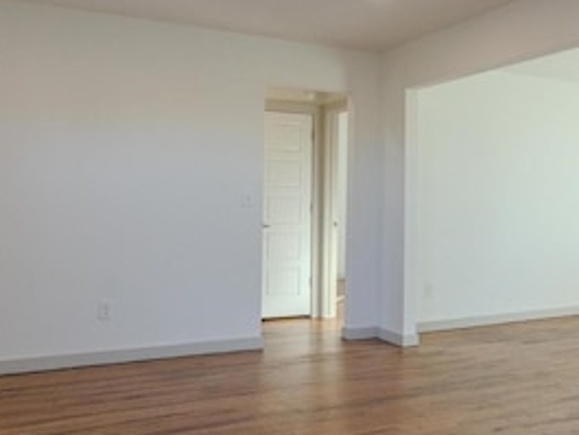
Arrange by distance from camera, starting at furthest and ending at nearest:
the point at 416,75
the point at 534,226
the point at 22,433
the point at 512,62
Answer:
the point at 534,226 > the point at 416,75 > the point at 512,62 > the point at 22,433

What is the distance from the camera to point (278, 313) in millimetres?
6561

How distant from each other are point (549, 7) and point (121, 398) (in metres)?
3.47

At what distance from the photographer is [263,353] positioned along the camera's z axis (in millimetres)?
5118

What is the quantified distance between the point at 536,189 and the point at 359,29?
2.88 m

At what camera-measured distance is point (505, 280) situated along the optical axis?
644cm

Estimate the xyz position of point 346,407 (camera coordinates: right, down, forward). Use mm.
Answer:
(335, 1075, 3743)

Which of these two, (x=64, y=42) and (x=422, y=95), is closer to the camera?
(x=64, y=42)

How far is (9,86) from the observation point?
4484 millimetres

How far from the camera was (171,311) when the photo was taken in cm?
498

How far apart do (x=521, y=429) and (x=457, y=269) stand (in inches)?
115

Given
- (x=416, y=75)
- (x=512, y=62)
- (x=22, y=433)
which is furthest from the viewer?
(x=416, y=75)

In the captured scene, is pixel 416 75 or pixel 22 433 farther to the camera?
pixel 416 75

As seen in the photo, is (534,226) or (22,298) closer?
(22,298)

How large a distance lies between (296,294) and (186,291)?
1.84 metres

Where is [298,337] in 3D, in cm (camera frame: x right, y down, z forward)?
(9, 103, 570)

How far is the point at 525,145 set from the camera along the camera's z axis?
6496 mm

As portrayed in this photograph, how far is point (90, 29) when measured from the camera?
469 cm

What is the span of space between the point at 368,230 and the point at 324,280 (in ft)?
3.95

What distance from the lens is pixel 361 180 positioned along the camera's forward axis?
5.65 metres

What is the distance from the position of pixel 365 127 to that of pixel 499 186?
167 cm

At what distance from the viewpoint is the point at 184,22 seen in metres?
4.87

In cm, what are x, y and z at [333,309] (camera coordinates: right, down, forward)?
(47, 93, 668)
